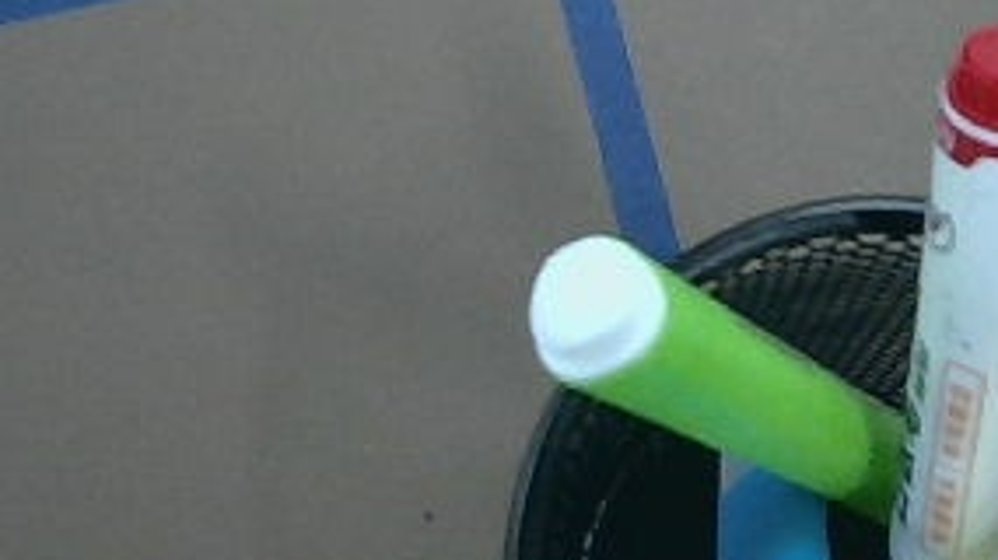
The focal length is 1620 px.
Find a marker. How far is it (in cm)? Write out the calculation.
Pixel: (632, 334)
Opposite edges: (692, 435), (749, 322)
Span in the image = sqrt((749 - 692)^2 + (435 - 322)^2) = 127 px
Physical span ≈ 1.3 cm
Distance = focal length * physical span / span in the image = 1620 * 1.3 / 127 = 16.6 cm
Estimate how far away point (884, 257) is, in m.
0.217
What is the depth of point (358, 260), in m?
0.291
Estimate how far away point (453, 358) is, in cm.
28.5
